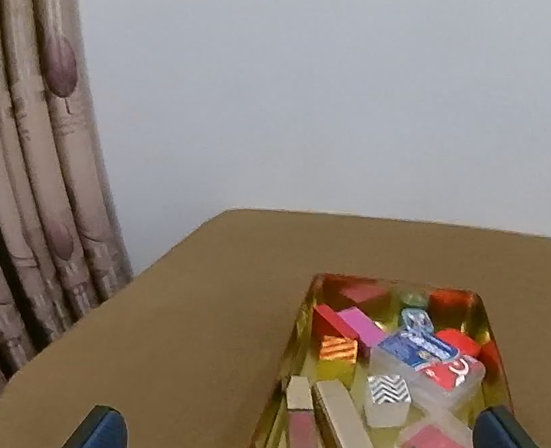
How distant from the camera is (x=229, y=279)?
528mm

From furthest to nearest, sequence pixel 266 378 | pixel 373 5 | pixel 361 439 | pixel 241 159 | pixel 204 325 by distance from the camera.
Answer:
pixel 241 159 > pixel 373 5 > pixel 204 325 > pixel 266 378 > pixel 361 439

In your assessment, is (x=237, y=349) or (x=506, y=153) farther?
(x=506, y=153)

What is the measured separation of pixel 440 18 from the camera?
56.0cm

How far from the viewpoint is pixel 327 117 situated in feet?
2.27

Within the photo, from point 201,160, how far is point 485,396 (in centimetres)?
66.4

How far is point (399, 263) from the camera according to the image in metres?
0.56

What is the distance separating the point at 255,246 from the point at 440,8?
1.571 ft

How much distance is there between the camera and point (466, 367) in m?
0.30

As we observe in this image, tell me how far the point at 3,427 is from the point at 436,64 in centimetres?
73.2

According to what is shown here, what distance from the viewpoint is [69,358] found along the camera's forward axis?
35.6 cm

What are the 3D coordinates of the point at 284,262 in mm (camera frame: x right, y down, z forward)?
(13, 53, 573)

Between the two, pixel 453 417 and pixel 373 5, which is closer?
pixel 453 417

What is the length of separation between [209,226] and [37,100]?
0.46m

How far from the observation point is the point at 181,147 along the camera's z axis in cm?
81.0

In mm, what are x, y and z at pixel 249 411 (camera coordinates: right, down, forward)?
(-22, 148, 306)

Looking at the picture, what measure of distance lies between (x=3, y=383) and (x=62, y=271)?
28.1 cm

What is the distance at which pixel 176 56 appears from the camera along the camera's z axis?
0.74 meters

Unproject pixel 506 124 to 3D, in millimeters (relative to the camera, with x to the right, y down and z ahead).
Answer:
(368, -174, 585)

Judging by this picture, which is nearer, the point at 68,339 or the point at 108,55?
the point at 68,339

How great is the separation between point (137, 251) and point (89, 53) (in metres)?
0.48

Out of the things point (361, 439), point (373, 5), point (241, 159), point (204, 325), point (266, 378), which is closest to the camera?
point (361, 439)

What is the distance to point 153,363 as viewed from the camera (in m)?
0.36
